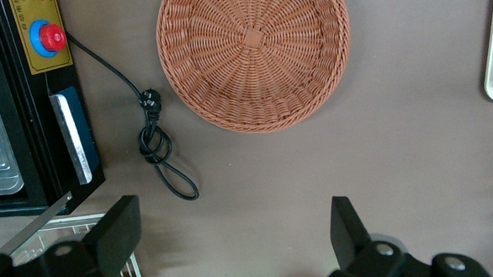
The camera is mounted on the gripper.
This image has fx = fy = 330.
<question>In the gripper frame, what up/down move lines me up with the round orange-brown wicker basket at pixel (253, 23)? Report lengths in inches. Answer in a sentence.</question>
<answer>The TCP, moving up or down in the tool frame to center on the round orange-brown wicker basket at pixel (253, 23), needs to go 4.3 in up.</answer>
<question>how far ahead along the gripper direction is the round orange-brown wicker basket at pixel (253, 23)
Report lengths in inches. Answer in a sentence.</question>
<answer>Projected onto the approach axis, the distance from the fingertips to the round orange-brown wicker basket at pixel (253, 23) comes to 15.0 in.</answer>
